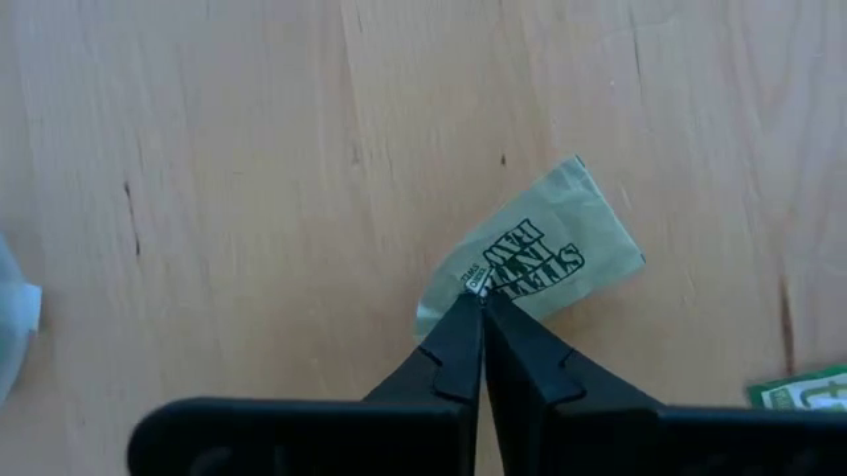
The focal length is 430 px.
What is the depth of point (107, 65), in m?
0.10
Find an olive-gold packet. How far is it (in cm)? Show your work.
Pixel: (545, 255)
Opposite edges: (481, 222), (544, 317)
Span in the image = √((544 − 481)² + (317 − 222)²) = 114 px
Actual span ≈ 2.6 cm
Depth = focal length × actual span / span in the image = 430 × 2.6 / 114 = 9.8 cm
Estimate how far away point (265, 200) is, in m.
0.10
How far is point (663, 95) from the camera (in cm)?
9.6
